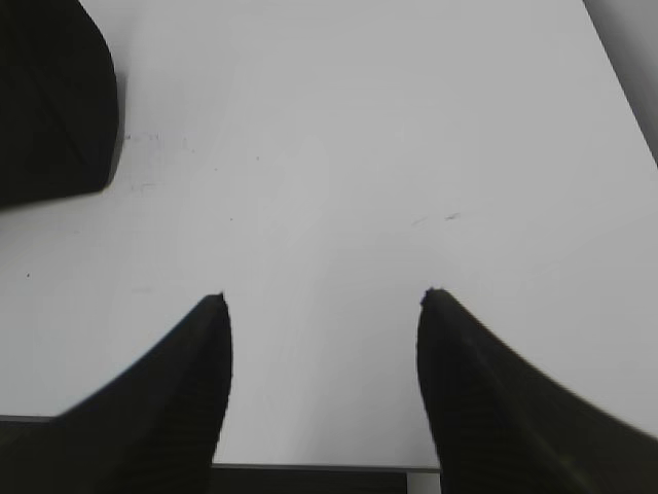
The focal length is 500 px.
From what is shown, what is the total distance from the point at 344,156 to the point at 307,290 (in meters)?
0.13

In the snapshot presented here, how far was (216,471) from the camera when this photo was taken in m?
0.30

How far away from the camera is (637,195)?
0.40 m

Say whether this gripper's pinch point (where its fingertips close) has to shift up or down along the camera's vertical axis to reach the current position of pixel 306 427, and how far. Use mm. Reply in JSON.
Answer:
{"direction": "down", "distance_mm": 96}

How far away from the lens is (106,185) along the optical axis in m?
0.41

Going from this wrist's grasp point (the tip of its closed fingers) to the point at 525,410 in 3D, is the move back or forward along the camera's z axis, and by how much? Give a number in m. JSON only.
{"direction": "back", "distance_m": 0.048}

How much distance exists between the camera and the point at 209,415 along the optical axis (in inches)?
3.94

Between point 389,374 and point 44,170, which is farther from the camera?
point 44,170

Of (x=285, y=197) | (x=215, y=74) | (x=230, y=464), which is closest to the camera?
(x=230, y=464)

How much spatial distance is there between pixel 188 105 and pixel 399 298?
26.5 cm

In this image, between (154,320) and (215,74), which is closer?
(154,320)

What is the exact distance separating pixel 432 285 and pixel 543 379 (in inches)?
11.01

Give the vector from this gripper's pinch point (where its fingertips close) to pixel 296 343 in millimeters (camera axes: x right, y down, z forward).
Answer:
(-22, 51, 216)

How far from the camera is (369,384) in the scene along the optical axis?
1.058 ft

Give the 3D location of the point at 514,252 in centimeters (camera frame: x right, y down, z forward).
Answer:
(13.5, 1.8, 37.4)

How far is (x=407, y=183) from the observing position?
1.346ft

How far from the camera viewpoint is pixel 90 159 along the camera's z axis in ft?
1.28

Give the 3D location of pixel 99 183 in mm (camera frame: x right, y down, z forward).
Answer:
(-185, -35, 405)

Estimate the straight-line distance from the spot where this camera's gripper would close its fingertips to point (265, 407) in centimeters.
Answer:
21.7

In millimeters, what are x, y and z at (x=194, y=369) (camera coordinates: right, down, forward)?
(-24, 25, 90)

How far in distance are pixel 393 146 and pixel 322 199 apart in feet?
0.27

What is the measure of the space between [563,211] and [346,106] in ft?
0.67

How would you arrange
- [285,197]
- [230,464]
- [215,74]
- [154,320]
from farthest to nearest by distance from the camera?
[215,74]
[285,197]
[154,320]
[230,464]

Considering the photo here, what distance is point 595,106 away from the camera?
45.5cm

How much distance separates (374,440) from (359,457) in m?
0.01

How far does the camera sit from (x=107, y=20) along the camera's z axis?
534 mm
